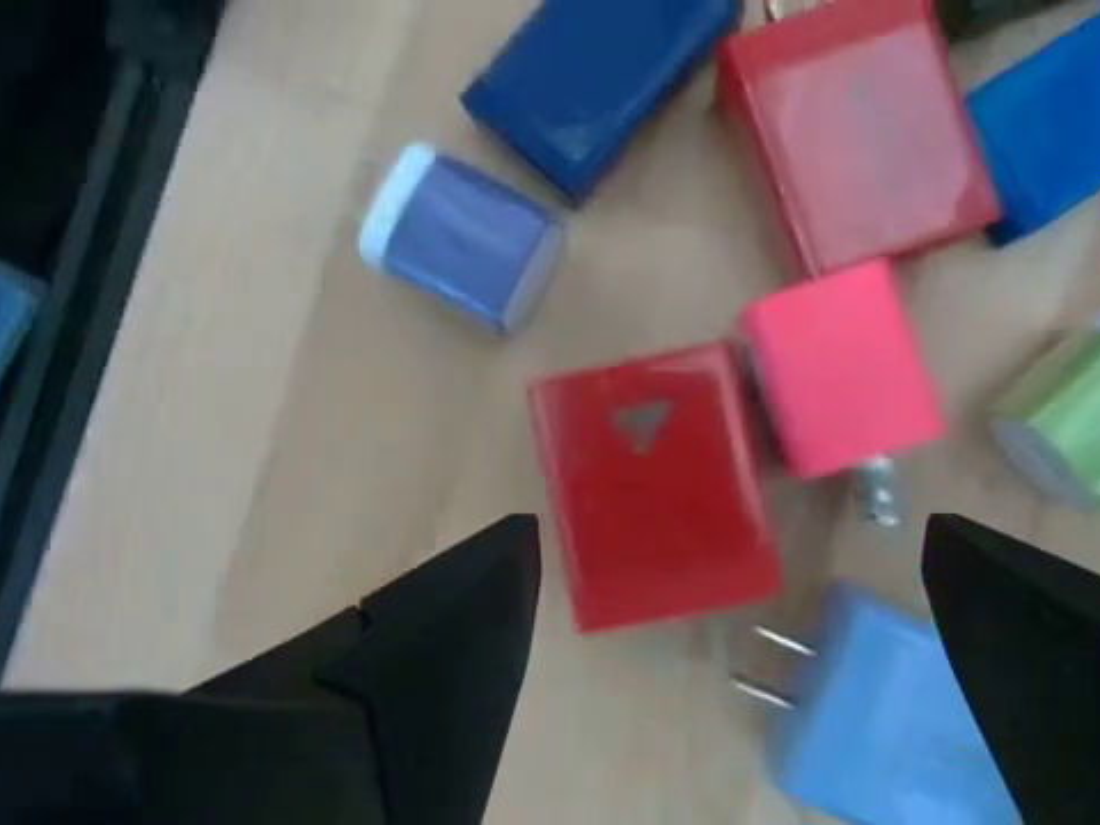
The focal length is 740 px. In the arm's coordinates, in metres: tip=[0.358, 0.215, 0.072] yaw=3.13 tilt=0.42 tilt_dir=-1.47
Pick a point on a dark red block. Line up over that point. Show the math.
Dark red block: pixel (649, 477)
Where the gripper would land: (722, 521)
Gap right in the picture ≈ -0.014 m
Gap up in the picture ≈ 0.009 m
Picture right, in the arm's axes = (cos(yaw), sin(yaw)) = (cos(3.13), sin(3.13)) = (-1.000, 0.012)
Picture up, in the arm's axes = (-sin(yaw), cos(yaw)) = (-0.012, -1.000)
Move = gap right · picture right + gap up · picture up = -0.014 · (-1.000, 0.012) + 0.009 · (-0.012, -1.000) = (0.014, -0.009) m
Target = tip + move = (0.358, 0.215) + (0.014, -0.009) = (0.372, 0.206) m
Length of the move = √(0.014² + (-0.009)²) = 0.017 m
Lined up already (within 0.02 m)? 0.017 < 0.02, so yes
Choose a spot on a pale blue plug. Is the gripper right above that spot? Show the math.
Pale blue plug: pixel (883, 690)
Where the gripper would land: (722, 521)
Gap right in the picture ≈ 0.031 m
Gap up in the picture ≈ -0.034 m
Picture right, in the arm's axes = (cos(yaw), sin(yaw)) = (cos(3.13), sin(3.13)) = (-1.000, 0.012)
Picture up, in the arm's axes = (-sin(yaw), cos(yaw)) = (-0.012, -1.000)
Move = gap right · picture right + gap up · picture up = 0.031 · (-1.000, 0.012) + (-0.034) · (-0.012, -1.000) = (-0.031, 0.034) m
Target = tip + move = (0.358, 0.215) + (-0.031, 0.034) = (0.327, 0.249) m
Length of the move = √((-0.031)² + 0.034²) = 0.046 m
Lined up (within 0.02 m)? 0.046 ≥ 0.02, so no
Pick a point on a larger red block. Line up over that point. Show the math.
Larger red block: pixel (858, 131)
Where the gripper would land: (722, 521)
Gap right in the picture ≈ 0.027 m
Gap up in the picture ≈ 0.077 m
Picture right, in the arm's axes = (cos(yaw), sin(yaw)) = (cos(3.13), sin(3.13)) = (-1.000, 0.012)
Picture up, in the arm's axes = (-sin(yaw), cos(yaw)) = (-0.012, -1.000)
Move = gap right · picture right + gap up · picture up = 0.027 · (-1.000, 0.012) + 0.077 · (-0.012, -1.000) = (-0.028, -0.077) m
Target = tip + move = (0.358, 0.215) + (-0.028, -0.077) = (0.330, 0.138) m
Length of the move = √((-0.028)² + (-0.077)²) = 0.082 m
Lined up already (within 0.02 m)? 0.082 ≥ 0.02, so no
